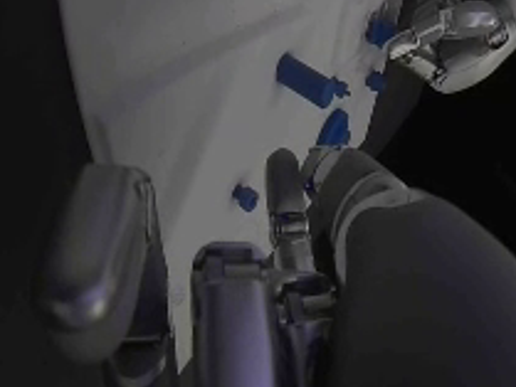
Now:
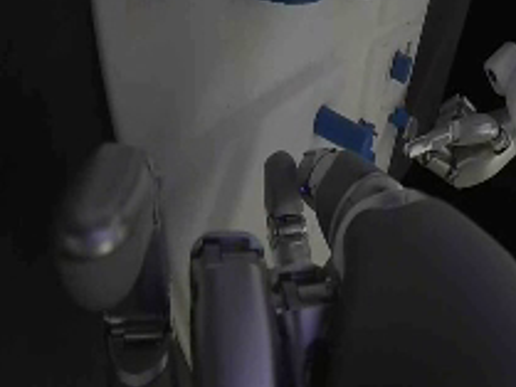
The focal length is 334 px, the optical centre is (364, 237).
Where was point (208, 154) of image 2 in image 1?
[159, 87]
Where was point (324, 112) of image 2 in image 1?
[288, 60]
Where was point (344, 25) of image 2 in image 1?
out of view
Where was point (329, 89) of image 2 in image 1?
[295, 38]
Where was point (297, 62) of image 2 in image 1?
[260, 8]
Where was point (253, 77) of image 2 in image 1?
[211, 17]
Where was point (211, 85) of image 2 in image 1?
[166, 20]
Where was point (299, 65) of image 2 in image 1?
[263, 10]
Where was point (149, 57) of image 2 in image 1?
out of view
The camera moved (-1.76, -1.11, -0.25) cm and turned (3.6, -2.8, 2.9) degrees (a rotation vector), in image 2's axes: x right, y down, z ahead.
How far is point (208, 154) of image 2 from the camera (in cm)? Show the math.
Match in image 1: (159, 87)
Lens distortion: too large to triangulate
Depth by eye ≈ 13.1 cm
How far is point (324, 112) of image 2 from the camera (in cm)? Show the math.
Match in image 1: (288, 60)
Lens distortion: too large to triangulate
Depth by eye ≈ 20.1 cm
